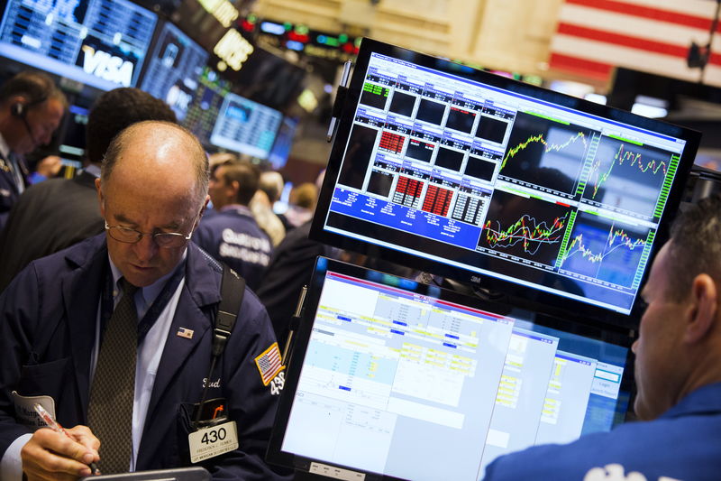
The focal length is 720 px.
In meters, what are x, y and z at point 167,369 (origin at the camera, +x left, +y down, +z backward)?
(0.50, 0.33, -1.87)

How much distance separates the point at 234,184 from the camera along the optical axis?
4.96 metres

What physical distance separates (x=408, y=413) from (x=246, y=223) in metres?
2.78

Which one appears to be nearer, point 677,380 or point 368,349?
point 677,380

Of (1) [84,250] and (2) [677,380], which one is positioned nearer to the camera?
(2) [677,380]

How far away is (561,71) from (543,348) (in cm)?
731

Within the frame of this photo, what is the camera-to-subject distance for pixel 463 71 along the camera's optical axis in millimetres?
1895

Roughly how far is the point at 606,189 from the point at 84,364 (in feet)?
4.74

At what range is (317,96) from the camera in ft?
30.5

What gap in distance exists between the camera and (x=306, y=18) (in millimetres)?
9664

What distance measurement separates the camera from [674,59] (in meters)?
7.77

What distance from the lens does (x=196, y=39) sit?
531cm

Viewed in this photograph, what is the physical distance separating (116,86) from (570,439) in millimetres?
3484

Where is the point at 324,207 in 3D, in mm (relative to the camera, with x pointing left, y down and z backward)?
(94, -88, -1901)

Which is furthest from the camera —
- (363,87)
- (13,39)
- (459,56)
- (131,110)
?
(459,56)

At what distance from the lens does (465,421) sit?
1931 mm

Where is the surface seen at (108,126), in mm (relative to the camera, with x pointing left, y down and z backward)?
(979, -441, -2811)

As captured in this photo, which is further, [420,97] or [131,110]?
[131,110]

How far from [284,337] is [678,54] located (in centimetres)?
707

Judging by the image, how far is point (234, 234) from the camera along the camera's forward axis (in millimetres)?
4371

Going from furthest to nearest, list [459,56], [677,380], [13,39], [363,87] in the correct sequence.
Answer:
[459,56], [13,39], [363,87], [677,380]

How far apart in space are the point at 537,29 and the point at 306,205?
13.3 feet

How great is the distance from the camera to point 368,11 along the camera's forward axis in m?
9.47
